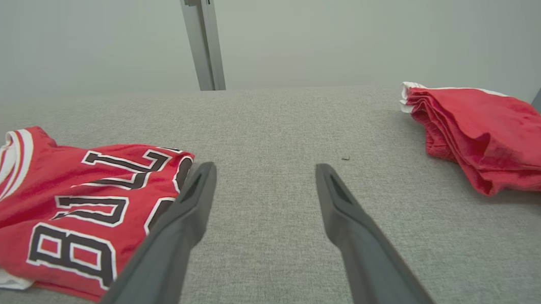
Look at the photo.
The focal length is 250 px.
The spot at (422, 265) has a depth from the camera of 175 mm.
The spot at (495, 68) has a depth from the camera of 700 mm.
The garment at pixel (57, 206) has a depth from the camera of 176 mm.
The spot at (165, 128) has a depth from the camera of 313 mm.
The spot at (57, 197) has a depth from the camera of 175 mm.
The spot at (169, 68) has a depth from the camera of 695 mm.
